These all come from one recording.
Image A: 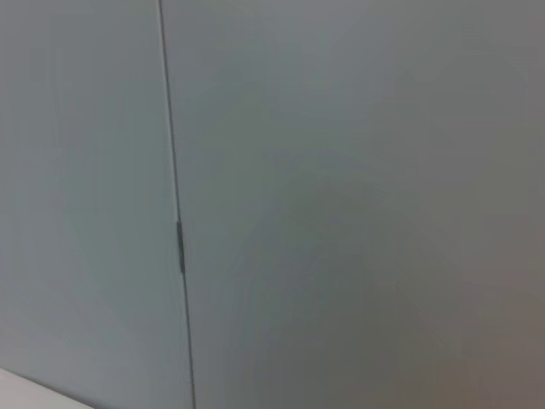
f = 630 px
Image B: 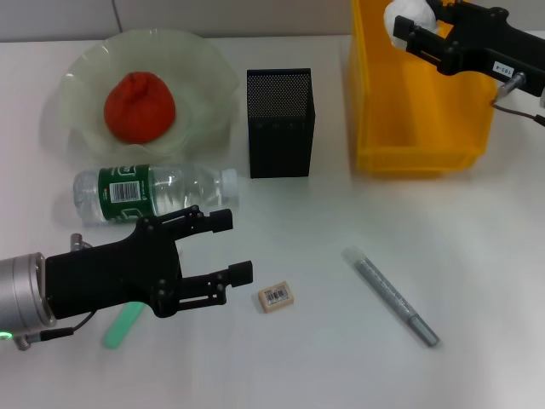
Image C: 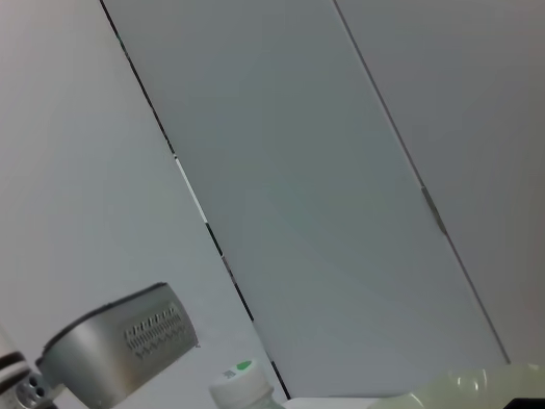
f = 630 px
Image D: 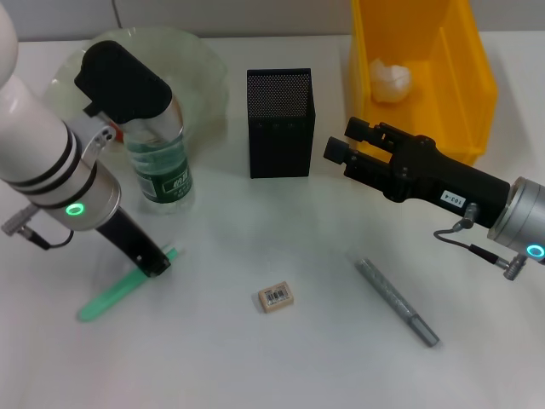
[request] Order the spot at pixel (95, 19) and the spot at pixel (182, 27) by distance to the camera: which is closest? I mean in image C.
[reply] the spot at pixel (182, 27)
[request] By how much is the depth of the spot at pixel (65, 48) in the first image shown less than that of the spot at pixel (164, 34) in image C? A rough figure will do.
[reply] 20 cm
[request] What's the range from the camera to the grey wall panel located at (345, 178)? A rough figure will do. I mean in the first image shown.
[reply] 45 cm
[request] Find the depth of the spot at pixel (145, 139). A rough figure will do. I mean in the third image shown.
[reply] 90 cm
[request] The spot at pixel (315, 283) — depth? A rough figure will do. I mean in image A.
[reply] 48 cm
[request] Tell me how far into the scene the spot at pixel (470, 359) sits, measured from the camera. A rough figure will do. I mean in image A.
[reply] 41 cm
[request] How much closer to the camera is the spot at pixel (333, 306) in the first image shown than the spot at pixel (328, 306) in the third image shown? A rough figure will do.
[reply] 29 cm
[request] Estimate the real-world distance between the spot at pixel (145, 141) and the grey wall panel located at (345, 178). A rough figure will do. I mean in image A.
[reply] 21 cm
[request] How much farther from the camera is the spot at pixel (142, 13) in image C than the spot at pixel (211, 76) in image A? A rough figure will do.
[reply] 34 cm
